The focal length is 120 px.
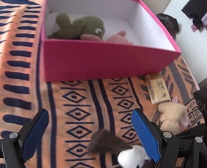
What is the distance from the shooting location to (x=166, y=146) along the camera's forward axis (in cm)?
6.4

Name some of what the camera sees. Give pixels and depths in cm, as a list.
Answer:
- green plush frog [87, 24]: 23.7 cm
- pink plush [119, 37]: 23.8 cm
- tan carton [158, 88]: 27.0 cm
- pink box [105, 62]: 19.5 cm
- cream teddy [171, 114]: 23.0 cm

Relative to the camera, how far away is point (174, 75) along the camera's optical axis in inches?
14.26

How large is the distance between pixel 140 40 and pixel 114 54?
229 mm

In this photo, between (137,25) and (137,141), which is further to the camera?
(137,25)

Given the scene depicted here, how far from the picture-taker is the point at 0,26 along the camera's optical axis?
0.695ft

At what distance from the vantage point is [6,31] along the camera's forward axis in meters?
0.21

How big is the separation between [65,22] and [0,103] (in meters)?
0.19

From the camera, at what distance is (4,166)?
10.7 cm

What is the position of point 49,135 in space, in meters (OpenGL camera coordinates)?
(-0.082, -0.082, -0.166)

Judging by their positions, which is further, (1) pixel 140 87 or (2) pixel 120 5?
(2) pixel 120 5

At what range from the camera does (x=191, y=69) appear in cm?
123.9

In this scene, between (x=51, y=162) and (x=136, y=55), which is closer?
(x=51, y=162)

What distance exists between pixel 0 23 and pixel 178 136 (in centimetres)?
49.0

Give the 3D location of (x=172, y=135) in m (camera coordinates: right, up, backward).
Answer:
(0.050, -0.036, -0.071)

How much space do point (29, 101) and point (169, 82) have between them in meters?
0.36

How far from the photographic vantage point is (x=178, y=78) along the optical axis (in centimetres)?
36.6

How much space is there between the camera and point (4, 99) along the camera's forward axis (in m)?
0.15
